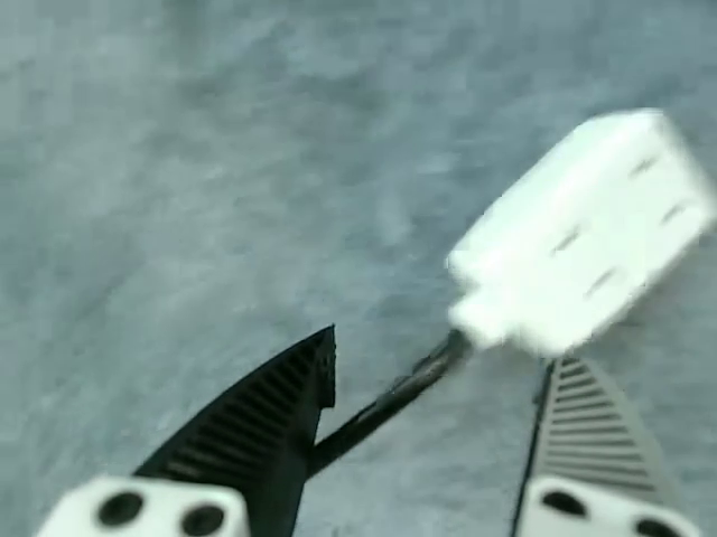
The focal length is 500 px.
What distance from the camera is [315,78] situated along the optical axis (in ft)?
0.372

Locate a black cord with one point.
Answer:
(392,398)

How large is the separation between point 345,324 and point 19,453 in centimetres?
11.9

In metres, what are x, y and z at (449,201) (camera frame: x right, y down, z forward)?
(0.023, -0.016, 0.123)

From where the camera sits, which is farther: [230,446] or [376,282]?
[376,282]

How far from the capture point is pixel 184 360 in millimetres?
146

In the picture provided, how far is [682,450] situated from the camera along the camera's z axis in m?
0.149

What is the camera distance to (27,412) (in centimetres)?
15.7

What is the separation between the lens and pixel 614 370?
140 mm

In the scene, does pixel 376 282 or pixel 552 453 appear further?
pixel 376 282

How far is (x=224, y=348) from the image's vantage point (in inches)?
5.67

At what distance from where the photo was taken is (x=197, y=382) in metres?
0.149

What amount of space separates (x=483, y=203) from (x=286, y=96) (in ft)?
0.173

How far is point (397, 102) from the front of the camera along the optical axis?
0.115 m

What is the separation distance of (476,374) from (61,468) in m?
0.137

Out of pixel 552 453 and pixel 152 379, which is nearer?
pixel 552 453

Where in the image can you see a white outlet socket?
(583, 228)

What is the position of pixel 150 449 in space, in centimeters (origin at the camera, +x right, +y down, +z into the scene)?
(-6.5, 5.8, 16.1)

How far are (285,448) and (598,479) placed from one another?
0.052 m
